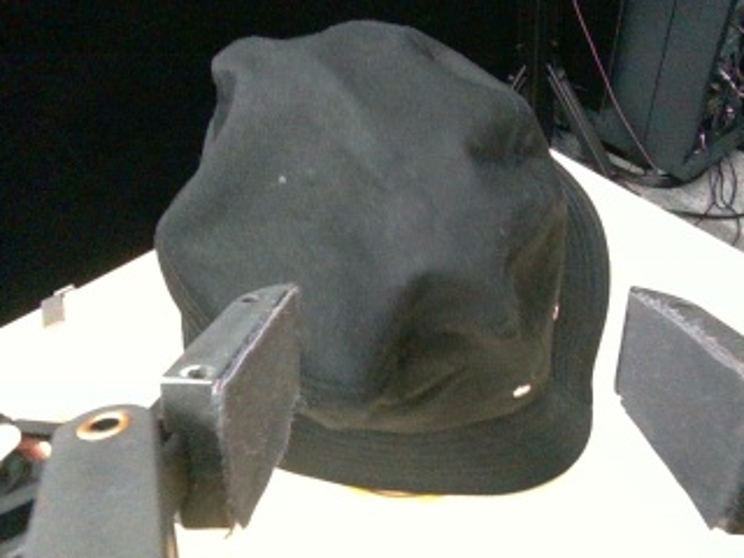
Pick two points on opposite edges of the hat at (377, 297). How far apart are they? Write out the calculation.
Physical size ≈ 24.2 cm
Opposite edges: (351, 485), (414, 32)
Size in pixels = √((414 - 351)² + (485 - 32)²) = 457 px
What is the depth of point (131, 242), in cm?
114.7
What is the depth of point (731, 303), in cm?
38.9
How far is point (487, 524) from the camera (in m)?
0.311
